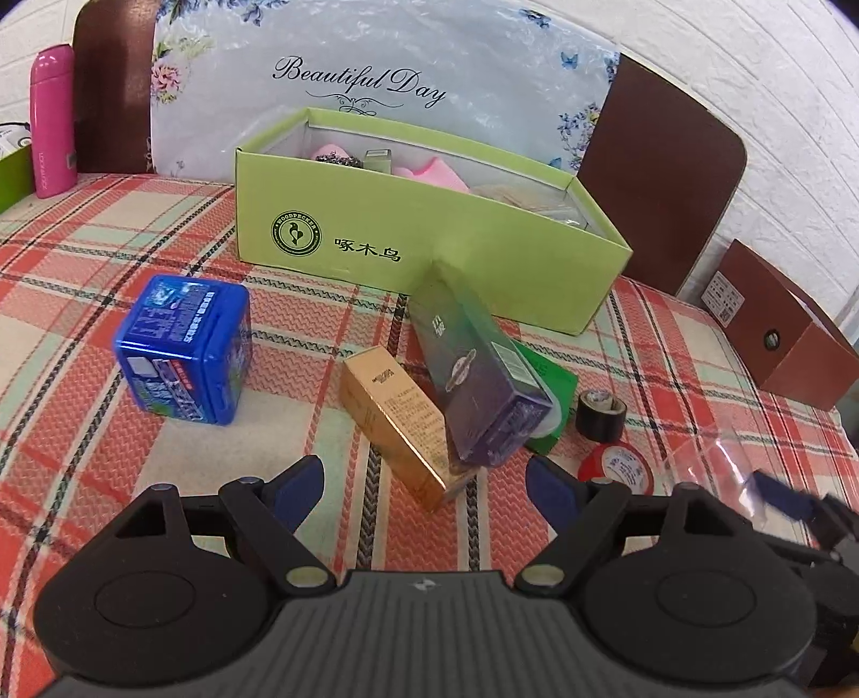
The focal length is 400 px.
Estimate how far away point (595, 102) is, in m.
0.314
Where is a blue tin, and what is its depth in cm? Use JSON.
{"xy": [182, 349], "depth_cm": 14.6}
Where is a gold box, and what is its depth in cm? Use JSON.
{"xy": [397, 419], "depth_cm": 17.9}
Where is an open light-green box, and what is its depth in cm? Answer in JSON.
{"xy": [429, 252], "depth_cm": 26.4}
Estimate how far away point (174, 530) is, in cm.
6.9
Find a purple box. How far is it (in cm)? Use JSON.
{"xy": [478, 381], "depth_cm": 17.2}
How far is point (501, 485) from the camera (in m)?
0.202
